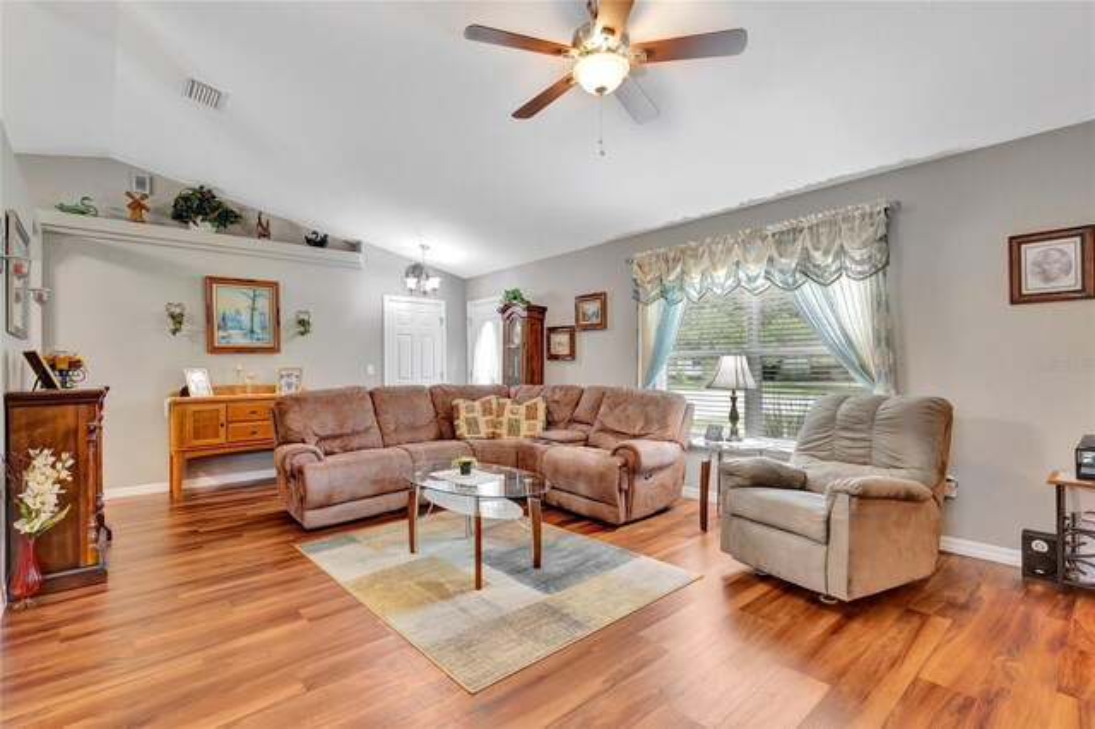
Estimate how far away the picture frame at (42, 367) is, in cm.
279.4
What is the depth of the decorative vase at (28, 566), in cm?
247.3
